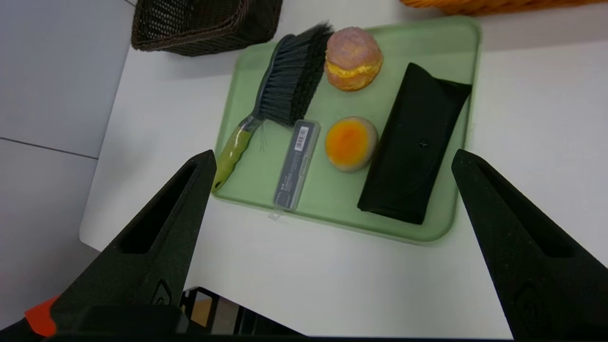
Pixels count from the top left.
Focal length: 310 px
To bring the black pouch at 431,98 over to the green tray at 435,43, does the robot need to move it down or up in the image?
Up
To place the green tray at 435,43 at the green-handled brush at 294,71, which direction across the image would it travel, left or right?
Left
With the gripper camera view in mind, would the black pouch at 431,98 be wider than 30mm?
Yes
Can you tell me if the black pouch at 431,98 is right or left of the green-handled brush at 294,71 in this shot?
Right
